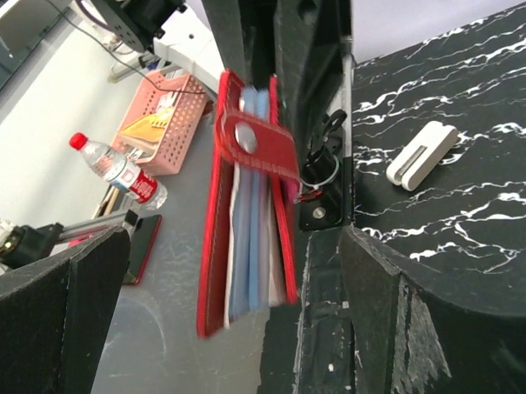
1. How far am I from the red card holder at (273,159), measured at the fingertips?
(1) 7 centimetres (2) 2 centimetres (3) 12 centimetres (4) 4 centimetres
4
